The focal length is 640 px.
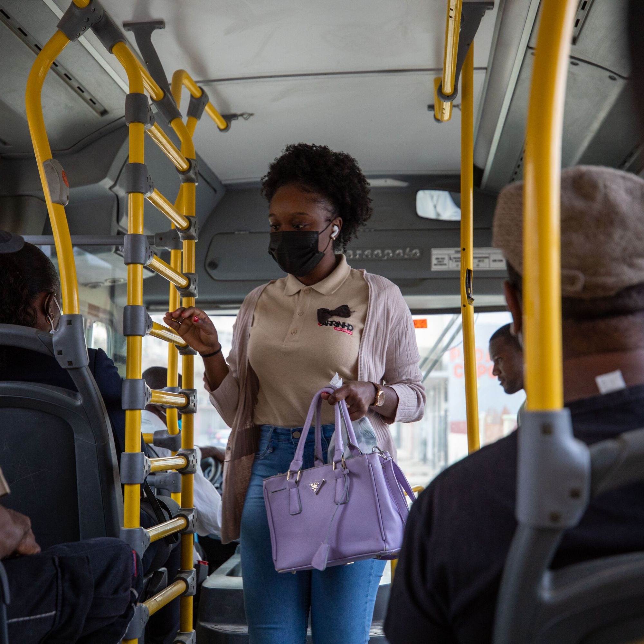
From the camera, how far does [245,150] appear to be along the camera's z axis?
3773 millimetres

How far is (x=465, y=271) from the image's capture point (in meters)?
2.29

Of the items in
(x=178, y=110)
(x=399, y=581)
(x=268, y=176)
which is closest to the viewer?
(x=399, y=581)

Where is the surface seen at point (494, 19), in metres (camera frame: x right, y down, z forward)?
(0.68, -1.20, 2.55)

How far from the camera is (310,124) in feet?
11.5

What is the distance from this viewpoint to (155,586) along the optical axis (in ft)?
6.83

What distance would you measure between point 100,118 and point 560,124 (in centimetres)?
290

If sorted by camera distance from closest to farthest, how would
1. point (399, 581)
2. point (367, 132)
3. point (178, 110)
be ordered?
point (399, 581) → point (178, 110) → point (367, 132)

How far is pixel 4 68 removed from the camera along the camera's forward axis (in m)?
2.65

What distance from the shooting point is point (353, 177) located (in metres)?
2.18

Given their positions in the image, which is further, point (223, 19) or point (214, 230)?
point (214, 230)

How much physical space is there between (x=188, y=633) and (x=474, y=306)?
2.80 meters

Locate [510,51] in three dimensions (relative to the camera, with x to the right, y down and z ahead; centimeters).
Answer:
(79, -114, 271)

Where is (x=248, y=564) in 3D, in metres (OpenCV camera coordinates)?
(-0.21, 0.68, 1.79)

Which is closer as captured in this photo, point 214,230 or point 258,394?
point 258,394

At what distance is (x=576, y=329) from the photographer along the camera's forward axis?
86cm

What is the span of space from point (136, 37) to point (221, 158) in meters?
1.25

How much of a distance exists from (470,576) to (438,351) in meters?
3.75

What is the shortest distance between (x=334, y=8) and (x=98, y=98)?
1.25 meters

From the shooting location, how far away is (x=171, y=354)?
2861mm

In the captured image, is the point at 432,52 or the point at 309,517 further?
the point at 432,52

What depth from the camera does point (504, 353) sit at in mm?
3551

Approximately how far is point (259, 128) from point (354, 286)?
183 centimetres
